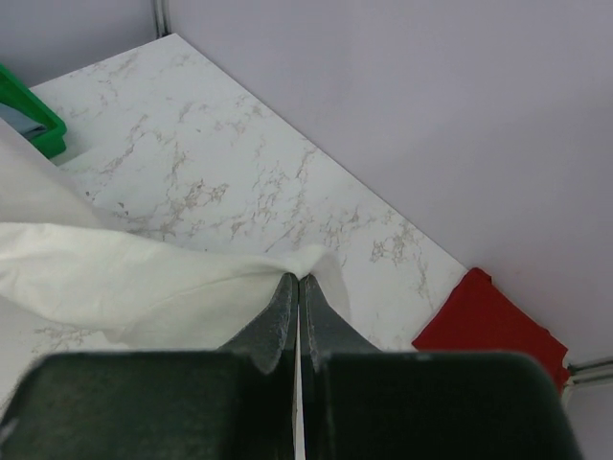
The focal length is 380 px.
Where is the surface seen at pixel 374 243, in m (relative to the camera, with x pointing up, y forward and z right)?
(-0.025, 0.733, 0.135)

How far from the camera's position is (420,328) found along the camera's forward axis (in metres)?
0.66

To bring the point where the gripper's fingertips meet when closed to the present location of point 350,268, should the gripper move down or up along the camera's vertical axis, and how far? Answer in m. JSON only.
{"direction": "down", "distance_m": 0.049}

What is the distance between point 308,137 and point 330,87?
14.5 cm

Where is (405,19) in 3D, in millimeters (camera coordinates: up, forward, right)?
(312, 548, 149)

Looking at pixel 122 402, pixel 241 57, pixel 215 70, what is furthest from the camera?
pixel 215 70

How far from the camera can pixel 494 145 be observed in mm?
568

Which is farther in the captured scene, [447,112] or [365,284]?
[365,284]

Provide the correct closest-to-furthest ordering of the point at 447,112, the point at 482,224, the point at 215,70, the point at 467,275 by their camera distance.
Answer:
the point at 447,112, the point at 482,224, the point at 467,275, the point at 215,70

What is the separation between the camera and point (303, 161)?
2.633 ft

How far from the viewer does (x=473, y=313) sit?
0.67m

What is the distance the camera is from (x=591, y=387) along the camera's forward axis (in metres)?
0.66

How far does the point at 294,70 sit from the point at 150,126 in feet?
1.03

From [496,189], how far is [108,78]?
0.81m

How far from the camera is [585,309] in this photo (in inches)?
24.48

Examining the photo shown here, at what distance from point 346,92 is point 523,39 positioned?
305 millimetres

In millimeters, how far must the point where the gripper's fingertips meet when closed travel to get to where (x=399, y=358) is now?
116

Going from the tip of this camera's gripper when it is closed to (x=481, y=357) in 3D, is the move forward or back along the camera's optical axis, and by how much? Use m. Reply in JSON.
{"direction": "back", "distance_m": 0.115}

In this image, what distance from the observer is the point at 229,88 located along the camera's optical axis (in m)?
0.87

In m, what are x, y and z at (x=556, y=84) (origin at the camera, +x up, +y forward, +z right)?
(0.186, 0.471, 0.319)

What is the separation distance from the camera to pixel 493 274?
0.71 meters

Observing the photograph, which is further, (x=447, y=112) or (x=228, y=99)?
(x=228, y=99)

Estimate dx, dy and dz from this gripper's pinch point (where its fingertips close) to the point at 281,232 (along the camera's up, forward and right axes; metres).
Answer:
(0.018, 0.553, -0.042)

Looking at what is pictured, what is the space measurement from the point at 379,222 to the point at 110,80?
0.65 m

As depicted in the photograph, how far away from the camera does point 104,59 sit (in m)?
0.83

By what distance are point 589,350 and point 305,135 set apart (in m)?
0.69
